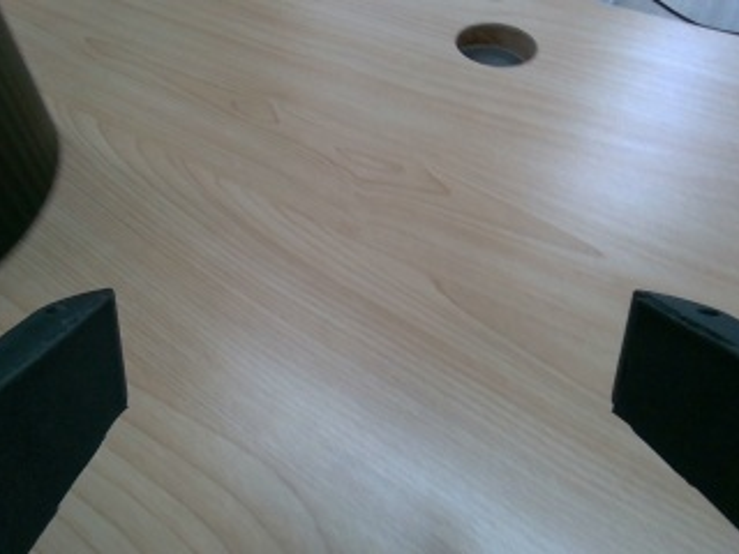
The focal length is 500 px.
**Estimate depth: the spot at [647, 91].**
About 29.6 cm from the camera.

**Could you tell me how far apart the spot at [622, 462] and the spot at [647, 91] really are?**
About 21.6 cm, straight-line.

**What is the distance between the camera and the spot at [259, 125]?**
I'd estimate 26.2 cm.

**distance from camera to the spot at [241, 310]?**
Depth: 20.0 cm.

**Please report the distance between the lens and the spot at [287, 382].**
It's about 18.4 cm away.

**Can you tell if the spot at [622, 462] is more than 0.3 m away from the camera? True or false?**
False

